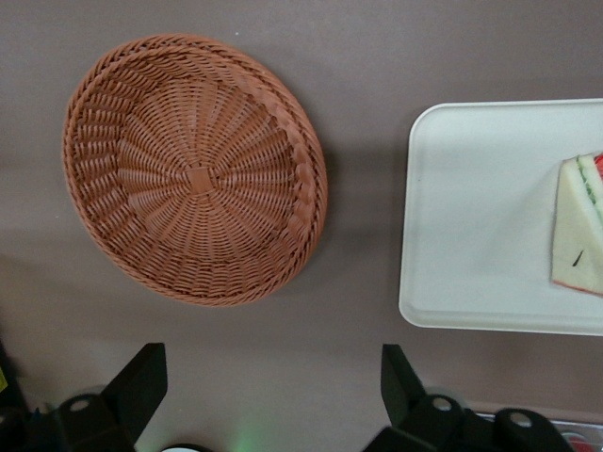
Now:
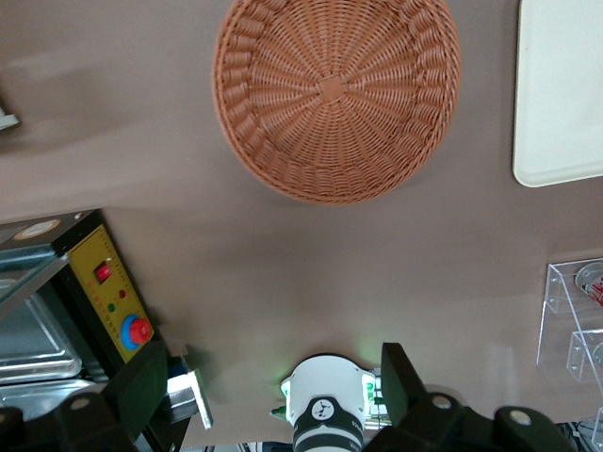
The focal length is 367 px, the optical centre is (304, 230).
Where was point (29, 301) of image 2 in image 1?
out of view
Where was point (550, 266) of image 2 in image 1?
hidden
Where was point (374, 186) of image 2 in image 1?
[233, 294]
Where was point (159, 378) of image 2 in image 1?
on the gripper
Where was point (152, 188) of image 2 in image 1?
[18, 238]
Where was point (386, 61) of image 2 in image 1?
[260, 164]
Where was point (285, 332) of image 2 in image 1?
hidden
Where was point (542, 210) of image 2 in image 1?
[432, 350]
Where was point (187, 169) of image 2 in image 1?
[56, 227]
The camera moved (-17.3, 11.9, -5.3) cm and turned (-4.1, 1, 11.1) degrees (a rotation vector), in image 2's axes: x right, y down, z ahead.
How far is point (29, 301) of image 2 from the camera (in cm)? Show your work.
Match in image 1: out of view, so can't triangulate
Depth by eye ≈ 54.6 cm
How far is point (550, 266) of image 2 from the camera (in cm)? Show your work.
Match in image 1: hidden, so can't triangulate
Depth by eye ≈ 58.8 cm
